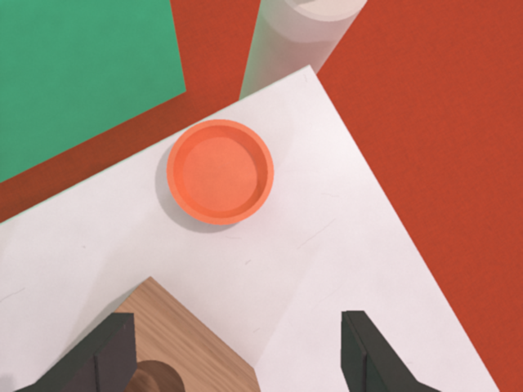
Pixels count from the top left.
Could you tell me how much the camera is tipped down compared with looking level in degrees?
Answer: 80°.
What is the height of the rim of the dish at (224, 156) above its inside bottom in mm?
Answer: 13 mm.
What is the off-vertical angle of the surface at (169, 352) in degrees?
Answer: 90°.
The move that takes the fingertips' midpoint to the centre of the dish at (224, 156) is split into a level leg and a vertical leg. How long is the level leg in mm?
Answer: 80 mm.
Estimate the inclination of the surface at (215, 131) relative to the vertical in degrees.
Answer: 25°.
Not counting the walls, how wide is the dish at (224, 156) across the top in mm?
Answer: 71 mm.
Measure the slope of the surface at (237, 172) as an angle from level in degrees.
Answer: 0°.
